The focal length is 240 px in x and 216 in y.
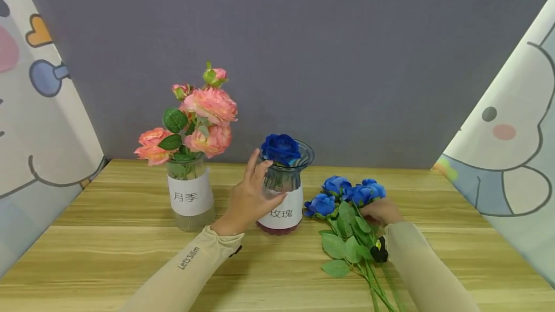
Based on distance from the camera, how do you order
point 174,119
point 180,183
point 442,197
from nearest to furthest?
point 174,119
point 180,183
point 442,197

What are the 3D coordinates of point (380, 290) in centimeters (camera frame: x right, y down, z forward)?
(18.8, 27.0, 45.1)

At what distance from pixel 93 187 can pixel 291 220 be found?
48.7cm

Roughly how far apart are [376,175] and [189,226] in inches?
21.58

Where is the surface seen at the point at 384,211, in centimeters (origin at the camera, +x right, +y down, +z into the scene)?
(21.4, 12.2, 48.6)

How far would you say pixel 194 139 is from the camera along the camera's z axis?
1.232ft

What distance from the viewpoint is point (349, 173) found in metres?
0.755

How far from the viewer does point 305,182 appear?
2.187ft

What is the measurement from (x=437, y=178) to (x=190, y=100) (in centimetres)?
75.4

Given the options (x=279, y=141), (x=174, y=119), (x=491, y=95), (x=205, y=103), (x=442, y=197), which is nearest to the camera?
(x=205, y=103)

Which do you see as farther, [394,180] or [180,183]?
[394,180]

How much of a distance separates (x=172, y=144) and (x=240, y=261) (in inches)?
11.02

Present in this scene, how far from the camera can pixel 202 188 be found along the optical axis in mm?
482

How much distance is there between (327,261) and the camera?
0.490m

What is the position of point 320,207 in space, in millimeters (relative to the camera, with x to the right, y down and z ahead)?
(98, 130, 557)

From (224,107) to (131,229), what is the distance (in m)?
0.376

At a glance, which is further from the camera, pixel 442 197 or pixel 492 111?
pixel 442 197

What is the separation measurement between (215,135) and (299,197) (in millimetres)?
218

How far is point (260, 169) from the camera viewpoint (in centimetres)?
39.1

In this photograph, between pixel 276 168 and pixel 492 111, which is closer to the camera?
pixel 276 168

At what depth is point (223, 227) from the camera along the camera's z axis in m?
0.391

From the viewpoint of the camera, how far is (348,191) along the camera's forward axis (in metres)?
0.586

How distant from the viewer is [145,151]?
38.9 centimetres
